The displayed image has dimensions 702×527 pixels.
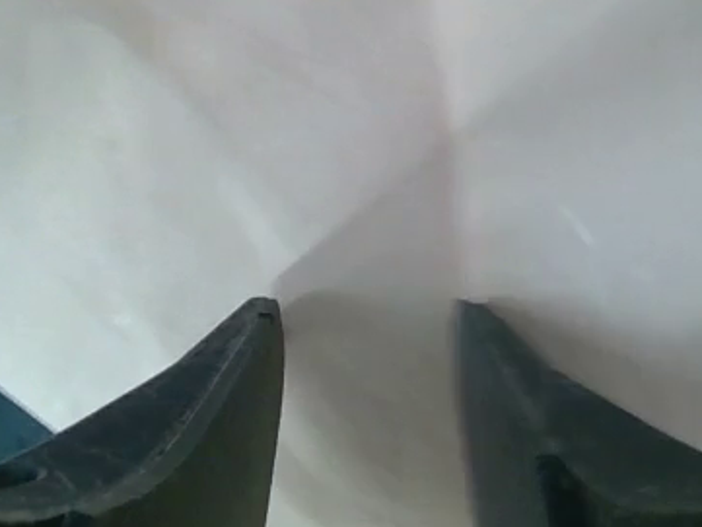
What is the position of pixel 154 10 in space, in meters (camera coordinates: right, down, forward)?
(-0.041, -0.054, 0.176)

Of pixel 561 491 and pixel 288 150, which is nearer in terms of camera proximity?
pixel 561 491

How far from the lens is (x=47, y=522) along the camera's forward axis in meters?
0.049

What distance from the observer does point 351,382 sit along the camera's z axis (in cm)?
16.4

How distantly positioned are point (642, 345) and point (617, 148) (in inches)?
1.27

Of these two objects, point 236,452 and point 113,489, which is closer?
point 113,489

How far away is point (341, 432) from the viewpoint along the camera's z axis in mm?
166

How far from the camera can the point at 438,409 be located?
0.158 metres

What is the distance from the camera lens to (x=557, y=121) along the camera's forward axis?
0.140m

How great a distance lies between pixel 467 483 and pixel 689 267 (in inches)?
2.28

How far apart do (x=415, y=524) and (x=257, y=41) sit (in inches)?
3.94

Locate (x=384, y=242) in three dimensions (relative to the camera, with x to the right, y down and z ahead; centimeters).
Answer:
(0.7, -0.4, 15.9)

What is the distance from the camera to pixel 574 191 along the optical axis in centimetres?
13.9

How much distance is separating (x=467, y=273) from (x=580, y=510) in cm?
8.8

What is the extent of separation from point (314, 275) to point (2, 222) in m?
0.086

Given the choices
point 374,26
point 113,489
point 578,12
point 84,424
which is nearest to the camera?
point 113,489

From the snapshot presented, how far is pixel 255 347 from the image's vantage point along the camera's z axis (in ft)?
0.401

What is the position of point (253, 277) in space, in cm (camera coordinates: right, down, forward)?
(-2.0, 0.3, 17.4)

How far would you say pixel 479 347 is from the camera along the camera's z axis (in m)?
0.129

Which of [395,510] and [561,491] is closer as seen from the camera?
[561,491]

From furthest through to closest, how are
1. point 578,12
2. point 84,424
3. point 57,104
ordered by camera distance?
point 57,104 → point 578,12 → point 84,424

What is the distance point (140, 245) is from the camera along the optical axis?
0.609 feet
